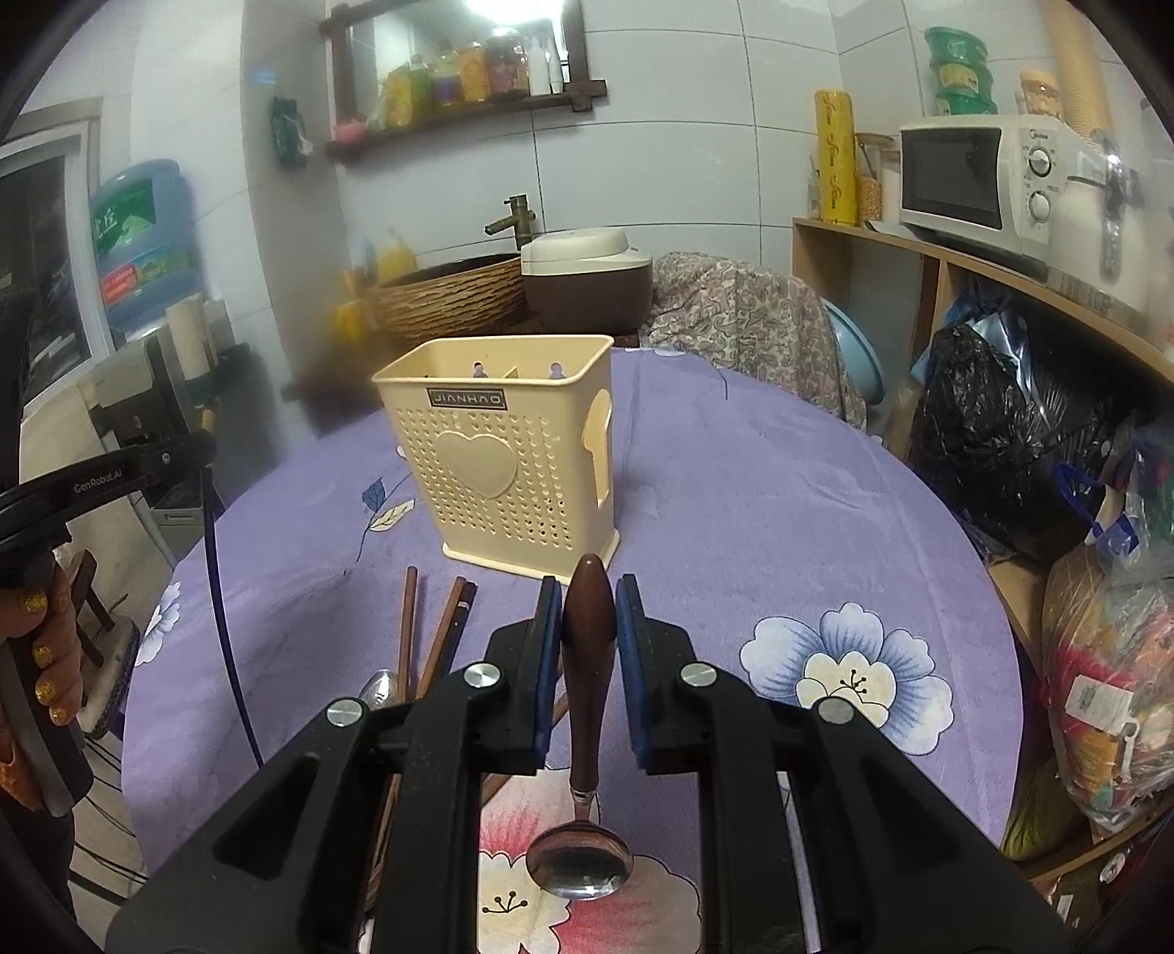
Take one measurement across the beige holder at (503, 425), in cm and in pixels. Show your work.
True size ~ 16.6 cm
Edge pixels: (492, 337), (500, 569)
Size in the image = sqrt((500 - 492)**2 + (569 - 337)**2) = 232 px
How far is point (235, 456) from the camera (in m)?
0.848
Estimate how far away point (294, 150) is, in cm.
68.7
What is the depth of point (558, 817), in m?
0.175
